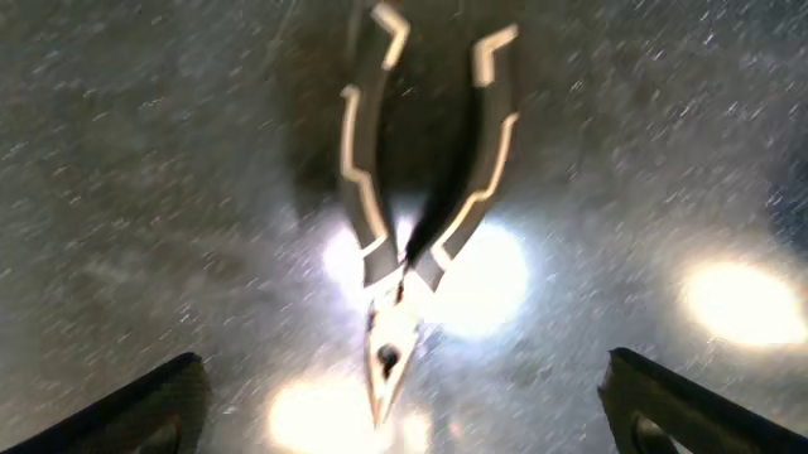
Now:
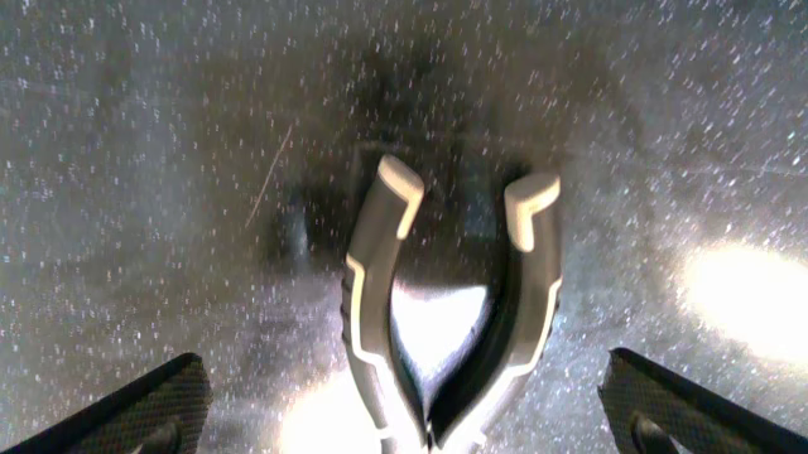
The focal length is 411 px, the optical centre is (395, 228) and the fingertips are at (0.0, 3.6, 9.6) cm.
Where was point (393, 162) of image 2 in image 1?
[383, 5]
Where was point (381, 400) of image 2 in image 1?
[365, 218]
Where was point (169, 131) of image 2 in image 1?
out of view
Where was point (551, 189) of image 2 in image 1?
[509, 29]
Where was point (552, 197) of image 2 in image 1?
[511, 36]
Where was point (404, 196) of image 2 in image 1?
[392, 28]
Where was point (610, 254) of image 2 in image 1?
[559, 113]
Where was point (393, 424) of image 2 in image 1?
[375, 239]
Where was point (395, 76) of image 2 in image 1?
out of view
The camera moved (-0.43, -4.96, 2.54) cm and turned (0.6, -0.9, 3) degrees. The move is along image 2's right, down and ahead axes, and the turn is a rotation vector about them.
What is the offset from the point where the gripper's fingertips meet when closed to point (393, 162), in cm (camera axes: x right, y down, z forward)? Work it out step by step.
In image 1: (383, 5)
Lens distortion: small
Without the rotation = (383, 5) rotated by (-0.6, 0.9, -3) degrees = (378, 11)
Disparity in y = 11 - 162 = -151 px
Pixels from centre = 11 - 228 = -217 px
Depth = (focal length * move down - pixels from centre * move ahead) / disparity = (411 * (-4.96) - (-217) * 2.54) / (-151) = (-2038.56 - (-551.18)) / (-151) = -1487.38 / (-151) = 9.9 cm
Right of the camera = (x - centre x) * depth / focal length = (393 - 395) * 9.9 / 411 = 0.0 cm
Down from the camera = (y - centre y) * depth / focal length = (162 - 228) * 9.9 / 411 = -1.6 cm
Offset = (right, down, depth) - fingertips = (0.0, -1.6, 9.9) - (0.0, 3.6, 9.6) = (0.0, -5.2, 0.3) cm
Between the fingers? no
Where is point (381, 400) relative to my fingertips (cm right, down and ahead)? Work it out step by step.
In image 1: (365, 218)
Lens distortion: small
Without the rotation = (365, 218) rotated by (-0.6, 0.9, -3) degrees = (371, 224)
Disparity in y = 224 - 400 = -176 px
Pixels from centre = 224 - 228 = -4 px
Depth = (focal length * move down - pixels from centre * move ahead) / disparity = (411 * (-4.96) - (-4) * 2.54) / (-176) = (-2038.56 - (-10.16)) / (-176) = -2028.4 / (-176) = 11.5 cm
Right of the camera = (x - centre x) * depth / focal length = (381 - 395) * 11.5 / 411 = -0.4 cm
Down from the camera = (y - centre y) * depth / focal length = (400 - 228) * 11.5 / 411 = 4.8 cm
Offset = (right, down, depth) - fingertips = (-0.4, 4.8, 11.5) - (0.0, 3.6, 9.6) = (-0.4, 1.2, 1.9) cm
Between the fingers? no
